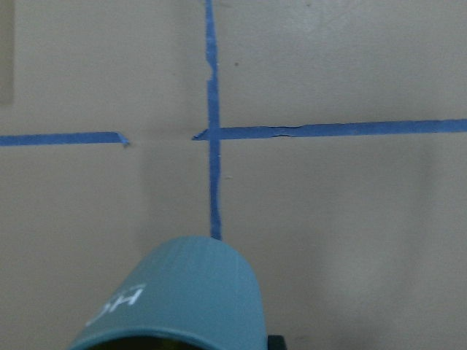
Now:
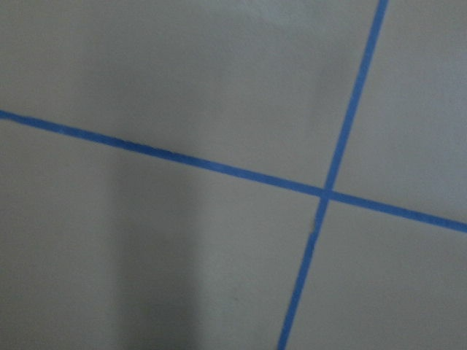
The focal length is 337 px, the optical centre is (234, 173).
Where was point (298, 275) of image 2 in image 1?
out of view
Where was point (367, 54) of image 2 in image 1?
out of view
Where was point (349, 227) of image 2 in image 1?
out of view
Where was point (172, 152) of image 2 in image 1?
out of view
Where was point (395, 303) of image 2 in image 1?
out of view
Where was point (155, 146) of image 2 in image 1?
out of view
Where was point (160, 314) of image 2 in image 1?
out of view
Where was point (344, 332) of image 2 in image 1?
out of view
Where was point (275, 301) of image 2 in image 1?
out of view
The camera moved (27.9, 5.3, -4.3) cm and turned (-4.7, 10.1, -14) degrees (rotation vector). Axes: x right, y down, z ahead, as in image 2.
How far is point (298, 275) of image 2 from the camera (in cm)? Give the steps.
Same point in image 1: out of view, so can't triangulate
Estimated depth ~ 34.6 cm
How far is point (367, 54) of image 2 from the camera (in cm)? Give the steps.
Same point in image 1: out of view, so can't triangulate
Estimated depth ~ 32.7 cm
